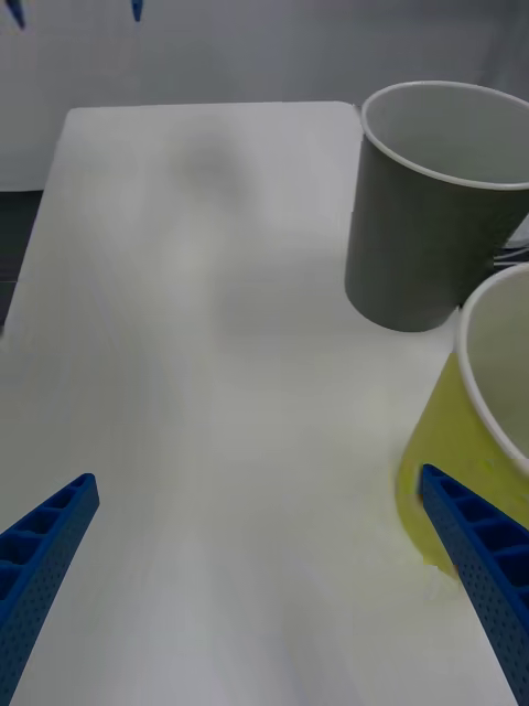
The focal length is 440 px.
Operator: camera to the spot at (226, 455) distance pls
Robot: 18.0 inches
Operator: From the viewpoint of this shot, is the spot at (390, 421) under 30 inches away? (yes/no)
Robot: yes
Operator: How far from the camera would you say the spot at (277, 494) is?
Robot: 17.1 inches
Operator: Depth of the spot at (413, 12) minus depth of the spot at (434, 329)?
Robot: 37.6 inches
